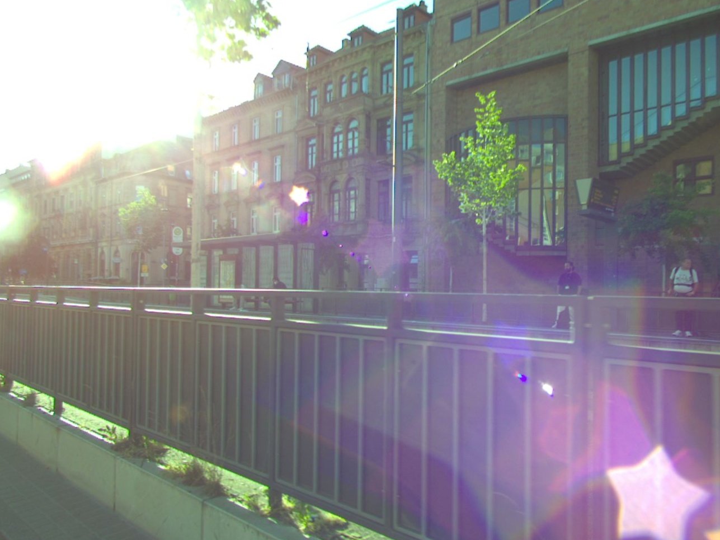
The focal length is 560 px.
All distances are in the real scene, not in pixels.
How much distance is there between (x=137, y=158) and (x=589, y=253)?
51.8 metres

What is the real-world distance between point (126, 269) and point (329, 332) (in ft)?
172

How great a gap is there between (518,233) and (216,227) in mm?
23235

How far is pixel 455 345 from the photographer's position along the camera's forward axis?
38.1ft

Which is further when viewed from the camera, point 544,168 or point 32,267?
point 32,267

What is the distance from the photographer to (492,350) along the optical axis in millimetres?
11299

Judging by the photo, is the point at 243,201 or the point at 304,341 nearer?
the point at 304,341

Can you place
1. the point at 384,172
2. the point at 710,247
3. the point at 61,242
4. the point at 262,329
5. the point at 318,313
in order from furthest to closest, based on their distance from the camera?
the point at 61,242 → the point at 384,172 → the point at 710,247 → the point at 318,313 → the point at 262,329

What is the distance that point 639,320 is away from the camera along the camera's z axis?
42.2ft

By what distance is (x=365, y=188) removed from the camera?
35.3m

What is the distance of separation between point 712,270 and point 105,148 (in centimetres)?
6545

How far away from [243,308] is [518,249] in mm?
13929

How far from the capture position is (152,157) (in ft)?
206

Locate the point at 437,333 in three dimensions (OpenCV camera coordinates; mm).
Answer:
(1897, 1520, 13619)

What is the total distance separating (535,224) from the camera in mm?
29862

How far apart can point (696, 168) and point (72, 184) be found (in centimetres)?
7134

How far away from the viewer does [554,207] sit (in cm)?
2716

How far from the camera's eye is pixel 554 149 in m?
27.3

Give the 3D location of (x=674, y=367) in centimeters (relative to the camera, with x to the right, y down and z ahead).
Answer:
(494, 149, 861)

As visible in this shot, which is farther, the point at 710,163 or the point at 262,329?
the point at 710,163

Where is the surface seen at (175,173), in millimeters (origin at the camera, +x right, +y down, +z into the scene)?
(-21021, -10754, 64551)

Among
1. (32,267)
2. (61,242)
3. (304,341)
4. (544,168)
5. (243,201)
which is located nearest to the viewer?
(304,341)

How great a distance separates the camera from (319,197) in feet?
130
